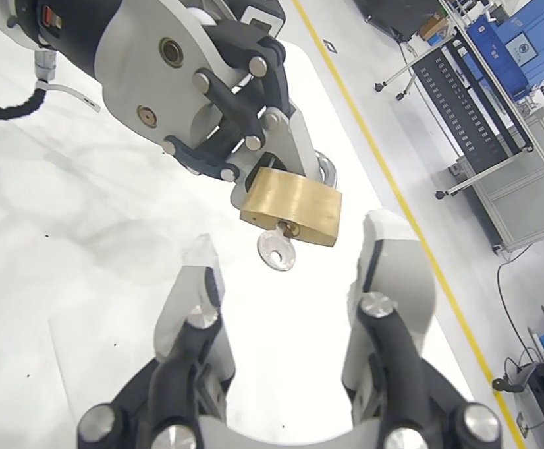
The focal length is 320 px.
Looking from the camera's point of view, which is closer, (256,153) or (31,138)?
(256,153)

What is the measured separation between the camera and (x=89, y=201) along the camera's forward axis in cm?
25.7

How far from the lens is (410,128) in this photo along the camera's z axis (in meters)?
2.780

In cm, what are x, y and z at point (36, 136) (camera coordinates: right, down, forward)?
(-19.4, -7.3, 25.4)

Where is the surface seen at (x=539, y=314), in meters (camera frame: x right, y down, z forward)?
(2.471, 0.820, 2.685)

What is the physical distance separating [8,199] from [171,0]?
0.651ft

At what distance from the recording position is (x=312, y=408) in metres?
0.278

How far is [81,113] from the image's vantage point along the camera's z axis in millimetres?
286

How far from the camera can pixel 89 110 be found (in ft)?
0.956

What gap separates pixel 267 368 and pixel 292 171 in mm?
191

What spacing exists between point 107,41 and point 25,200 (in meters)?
0.163

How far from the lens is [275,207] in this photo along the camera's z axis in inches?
5.86

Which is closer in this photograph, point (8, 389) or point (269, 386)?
point (8, 389)

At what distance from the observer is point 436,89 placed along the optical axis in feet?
7.890

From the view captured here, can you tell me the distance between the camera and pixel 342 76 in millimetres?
2420

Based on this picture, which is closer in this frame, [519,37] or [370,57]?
[370,57]

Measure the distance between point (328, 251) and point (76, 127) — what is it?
0.971 ft

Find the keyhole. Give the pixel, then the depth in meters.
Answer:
[286, 227], 0.152 meters
